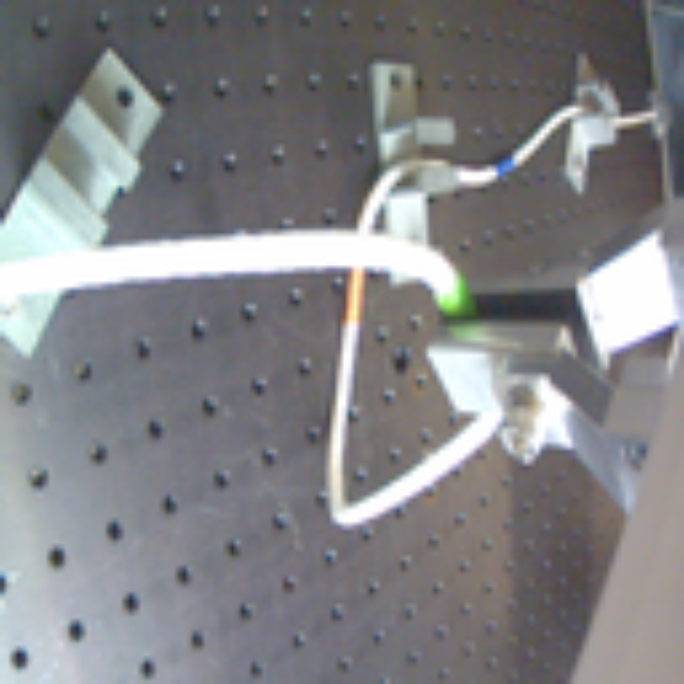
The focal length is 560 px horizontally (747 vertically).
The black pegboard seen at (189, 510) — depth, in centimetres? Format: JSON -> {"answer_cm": 22.3}
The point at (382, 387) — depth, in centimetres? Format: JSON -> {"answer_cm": 28.6}
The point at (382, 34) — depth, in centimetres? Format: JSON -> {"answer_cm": 28.0}
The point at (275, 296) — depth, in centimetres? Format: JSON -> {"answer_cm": 24.6}
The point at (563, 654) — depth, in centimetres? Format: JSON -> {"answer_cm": 42.8}
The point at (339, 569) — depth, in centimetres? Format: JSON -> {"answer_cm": 27.2}
